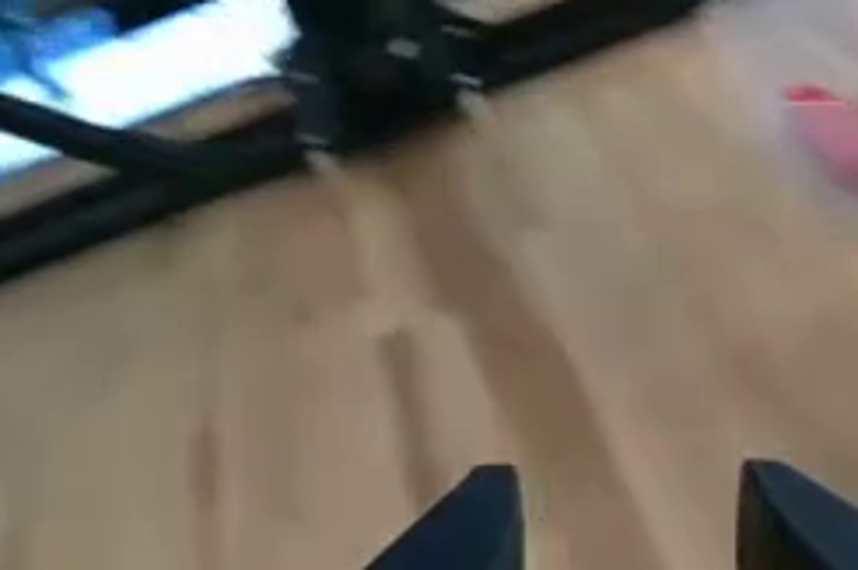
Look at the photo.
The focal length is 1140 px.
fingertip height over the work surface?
roughly 10.3 in
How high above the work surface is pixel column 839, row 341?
roughly 0.0 in
